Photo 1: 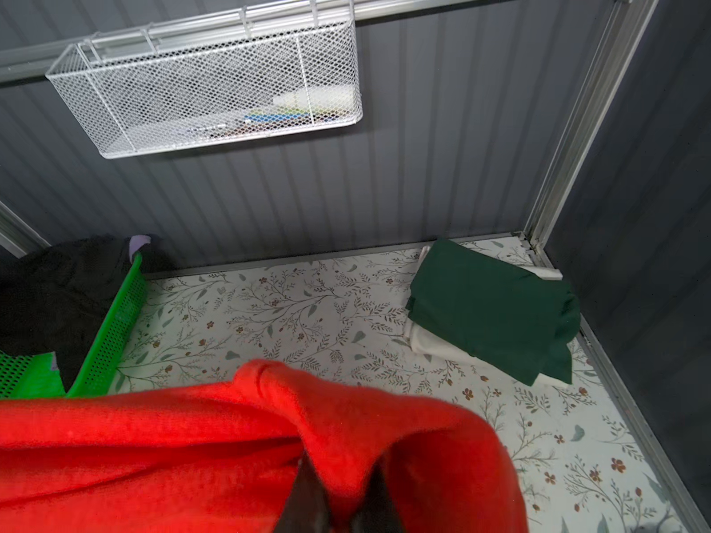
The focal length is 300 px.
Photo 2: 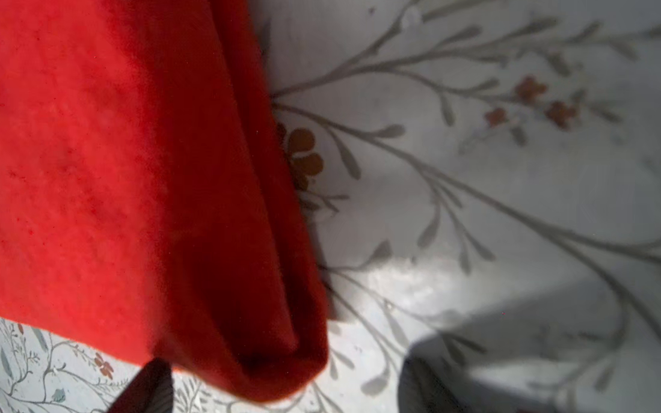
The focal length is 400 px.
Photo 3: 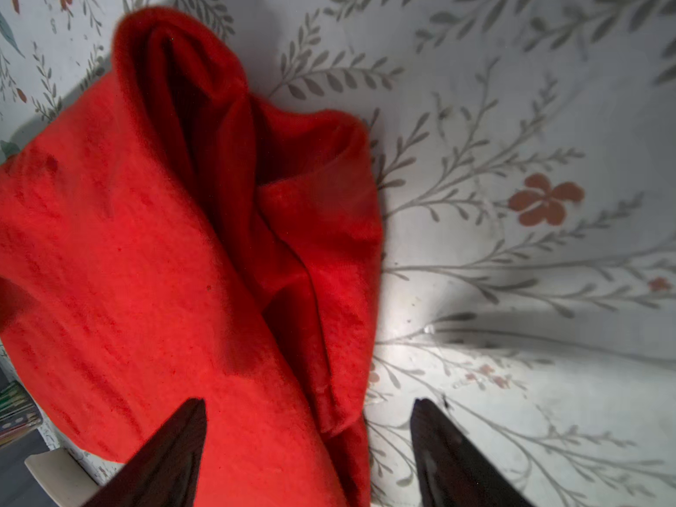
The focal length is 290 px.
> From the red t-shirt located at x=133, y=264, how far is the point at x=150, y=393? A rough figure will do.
8 centimeters.
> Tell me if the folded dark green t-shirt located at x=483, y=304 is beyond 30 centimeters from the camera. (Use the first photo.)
Yes.
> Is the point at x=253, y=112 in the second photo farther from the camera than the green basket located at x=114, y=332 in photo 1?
No.
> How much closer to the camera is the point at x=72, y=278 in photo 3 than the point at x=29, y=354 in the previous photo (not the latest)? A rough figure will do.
10 centimeters.
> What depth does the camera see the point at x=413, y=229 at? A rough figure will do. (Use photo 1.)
73 centimeters.
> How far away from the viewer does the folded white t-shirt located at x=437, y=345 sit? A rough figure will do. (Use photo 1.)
53 centimeters.
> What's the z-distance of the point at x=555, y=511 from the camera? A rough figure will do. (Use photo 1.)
41 centimeters.
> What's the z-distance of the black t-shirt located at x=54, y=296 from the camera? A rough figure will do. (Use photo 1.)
60 centimeters.
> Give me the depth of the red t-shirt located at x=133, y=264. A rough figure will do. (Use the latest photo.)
12 centimeters.
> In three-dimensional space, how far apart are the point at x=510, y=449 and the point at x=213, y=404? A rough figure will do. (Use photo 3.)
12 centimeters.
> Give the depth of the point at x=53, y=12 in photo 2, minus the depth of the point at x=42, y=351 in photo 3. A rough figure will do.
-13 centimeters.
